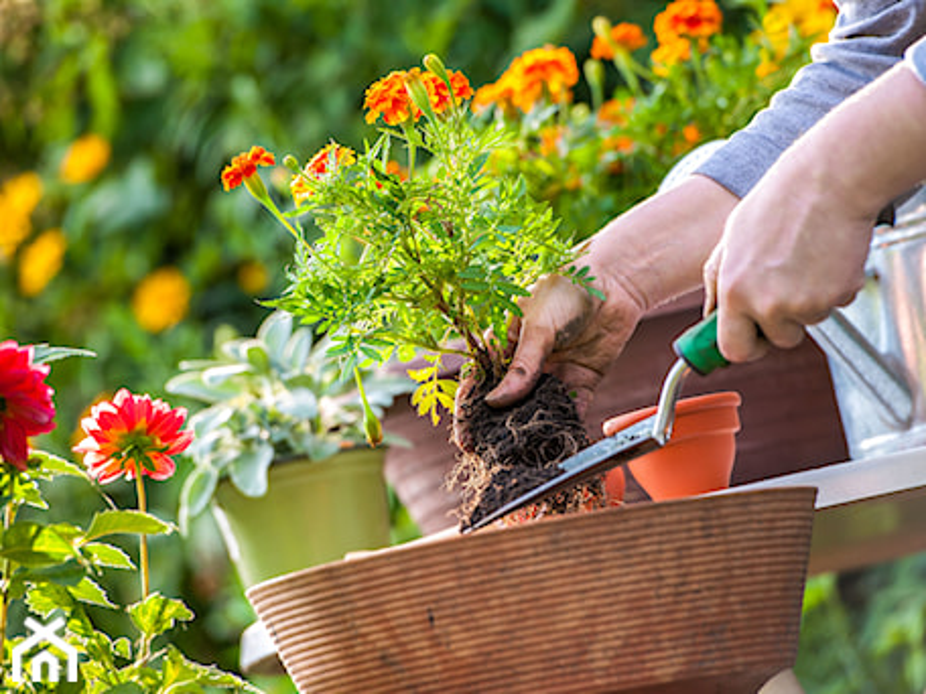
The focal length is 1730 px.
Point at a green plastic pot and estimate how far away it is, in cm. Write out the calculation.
Pixel: (305, 514)
Opposite edges: (226, 542), (384, 486)
Apparent span = √((384 - 226)² + (542 - 486)²) = 168 px
True span ≈ 15.3 cm
Depth = focal length × true span / apparent span = 1730 × 15.3 / 168 = 157.6 cm
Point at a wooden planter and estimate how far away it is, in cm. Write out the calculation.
Pixel: (636, 382)
Opposite edges: (388, 459), (831, 386)
Apparent span = √((831 - 388)² + (459 - 386)²) = 449 px
True span ≈ 37.0 cm
Depth = focal length × true span / apparent span = 1730 × 37.0 / 449 = 142.6 cm
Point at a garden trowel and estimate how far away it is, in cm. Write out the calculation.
Pixel: (634, 435)
Opposite edges: (466, 530), (715, 348)
Apparent span = √((715 - 466)² + (530 - 348)²) = 308 px
True span ≈ 18.0 cm
Depth = focal length × true span / apparent span = 1730 × 18.0 / 308 = 101.1 cm
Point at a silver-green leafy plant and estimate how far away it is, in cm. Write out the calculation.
Pixel: (273, 406)
Opposite edges: (187, 449), (403, 376)
Apparent span = √((403 - 187)² + (449 - 376)²) = 228 px
True span ≈ 21.2 cm
Depth = focal length × true span / apparent span = 1730 × 21.2 / 228 = 160.9 cm
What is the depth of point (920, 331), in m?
1.207
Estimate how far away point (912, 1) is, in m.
1.186
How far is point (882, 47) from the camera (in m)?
1.197
